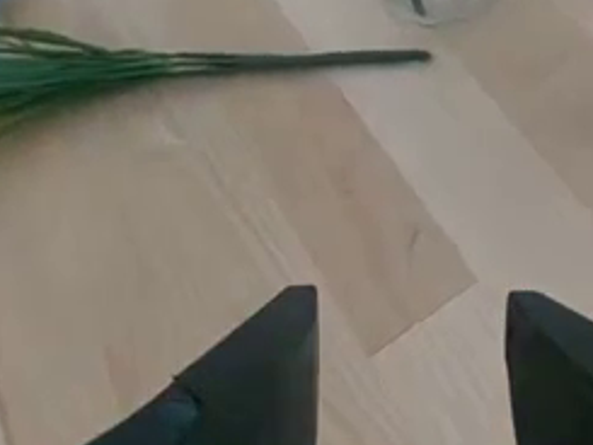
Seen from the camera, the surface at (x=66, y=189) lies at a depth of 36.6 centimeters.
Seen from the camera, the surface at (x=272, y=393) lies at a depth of 7.4 centimeters.
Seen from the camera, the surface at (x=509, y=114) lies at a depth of 29.9 centimeters.
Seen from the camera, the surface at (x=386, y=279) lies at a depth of 29.0 centimeters.
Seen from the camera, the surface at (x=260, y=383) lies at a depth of 7.6 centimeters.
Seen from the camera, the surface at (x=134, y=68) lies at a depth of 37.5 centimeters.
